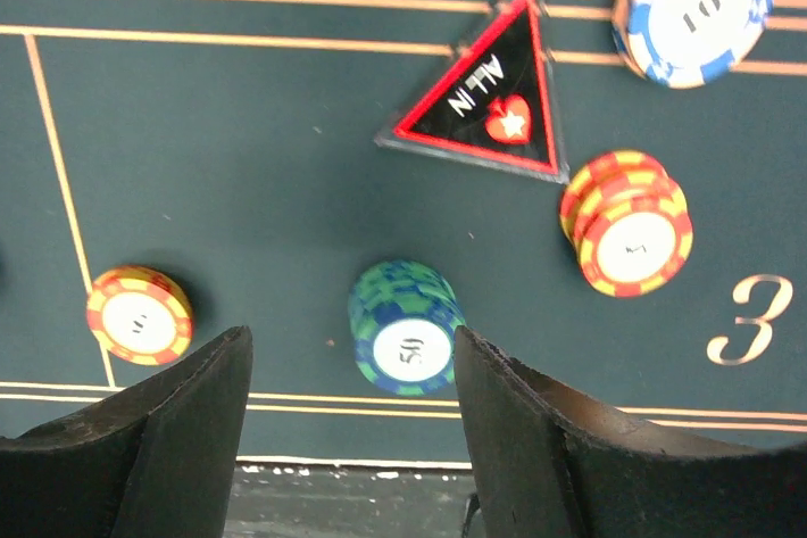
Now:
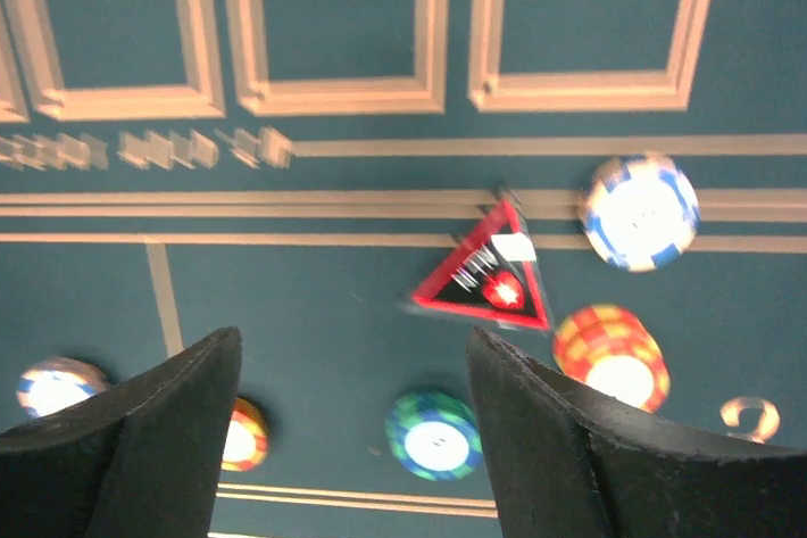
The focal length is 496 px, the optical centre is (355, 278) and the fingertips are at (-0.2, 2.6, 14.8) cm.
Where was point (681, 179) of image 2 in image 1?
out of view
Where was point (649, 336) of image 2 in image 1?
[678, 187]
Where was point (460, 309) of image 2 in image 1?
[451, 145]
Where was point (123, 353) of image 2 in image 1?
out of view
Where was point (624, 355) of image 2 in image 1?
[647, 212]
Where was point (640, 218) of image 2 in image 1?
[700, 18]
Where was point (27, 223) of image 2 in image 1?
out of view
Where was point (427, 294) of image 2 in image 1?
[409, 120]
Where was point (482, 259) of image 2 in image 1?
[485, 74]
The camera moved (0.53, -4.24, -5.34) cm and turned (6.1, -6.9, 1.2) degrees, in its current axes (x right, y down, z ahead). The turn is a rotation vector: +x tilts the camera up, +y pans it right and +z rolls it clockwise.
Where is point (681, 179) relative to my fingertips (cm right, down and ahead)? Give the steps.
Match in image 1: out of view, so can't triangulate
Estimated depth ≈ 18.2 cm
Right of the camera ≈ 12.1 cm
Down from the camera ≈ -3.7 cm
Offset = (right, down, depth) - fingertips = (12.1, -3.7, 18.2) - (-0.2, 2.6, 14.8) = (12.3, -6.3, 3.4) cm
Between the fingers? no
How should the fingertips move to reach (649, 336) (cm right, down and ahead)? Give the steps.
Match in image 1: (678, 187)
Lens distortion: small
Without the rotation = (678, 187) rotated by (-6.1, 6.9, -1.2) degrees = (763, 227)
Shift in x = 763 - 649 = 114 px
Pixels from centre = 763 - 355 = 408 px
Depth = (focal length · move right - pixels from centre · move ahead) / shift = (496 · 0.53 - 408 · (-5.34)) / 114 = (262.88 - (-2178.72)) / 114 = 2441.6 / 114 = 21.4 cm
Right of the camera = (x - centre x) · depth / focal length = (649 - 355) · 21.4 / 496 = 12.7 cm
Down from the camera = (y - centre y) · depth / focal length = (336 - 278) · 21.4 / 496 = 2.5 cm
Offset = (right, down, depth) - fingertips = (12.7, 2.5, 21.4) - (-0.2, 2.6, 14.8) = (12.9, -0.1, 6.6) cm
Between the fingers? no
